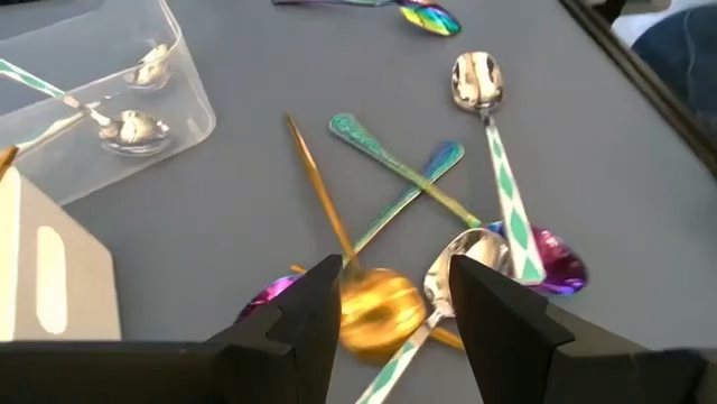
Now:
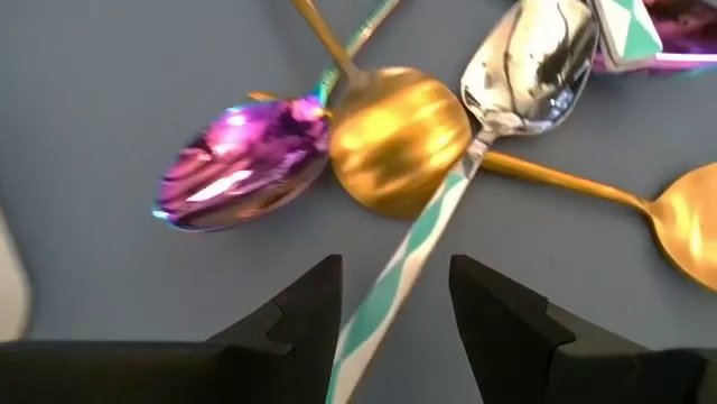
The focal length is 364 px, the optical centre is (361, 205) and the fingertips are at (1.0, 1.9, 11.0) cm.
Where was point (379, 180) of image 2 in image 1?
[364, 334]
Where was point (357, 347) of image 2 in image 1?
out of view
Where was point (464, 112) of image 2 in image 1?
[421, 298]
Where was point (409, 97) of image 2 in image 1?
[388, 286]
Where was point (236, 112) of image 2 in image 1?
[284, 280]
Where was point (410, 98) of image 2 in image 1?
[388, 287]
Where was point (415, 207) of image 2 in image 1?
[383, 359]
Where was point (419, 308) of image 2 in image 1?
out of view
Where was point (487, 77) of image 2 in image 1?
[436, 283]
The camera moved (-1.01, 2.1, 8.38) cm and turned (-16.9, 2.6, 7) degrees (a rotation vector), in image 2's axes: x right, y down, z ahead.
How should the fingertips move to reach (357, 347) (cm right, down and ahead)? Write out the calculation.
In image 1: out of view, so can't triangulate
Depth ≈ 10.1 cm
Right of the camera = (x - centre x) * depth / focal length = (357 - 361) * 10.1 / 364 = -0.1 cm
Down from the camera = (y - centre y) * depth / focal length = (347 - 205) * 10.1 / 364 = 3.9 cm
From the fingertips = (right, down, depth) - fingertips = (-0.1, 3.9, 10.1) - (1.0, 1.9, 11.0) = (-1.1, 2.0, -0.9) cm
Between the fingers? maybe
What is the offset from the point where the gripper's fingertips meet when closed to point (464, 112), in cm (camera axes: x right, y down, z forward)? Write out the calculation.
In image 1: (421, 298)
Lens distortion: small
Corrected for the turn = (421, 298) rotated by (16.9, -2.6, -7) degrees = (407, 182)
Parallax in y = 182 - 112 = 70 px
Pixels from centre = 182 - 205 = -23 px
Depth = (focal length * move down - pixels from centre * move ahead) / parallax = (364 * 2.1 - (-23) * 8.38) / 70 = (764.4 - (-192.74)) / 70 = 957.14 / 70 = 13.7 cm
Right of the camera = (x - centre x) * depth / focal length = (464 - 361) * 13.7 / 364 = 3.9 cm
Down from the camera = (y - centre y) * depth / focal length = (112 - 205) * 13.7 / 364 = -3.5 cm
From the fingertips = (right, down, depth) - fingertips = (3.9, -3.5, 13.7) - (1.0, 1.9, 11.0) = (2.9, -5.4, 2.7) cm
Between the fingers? no
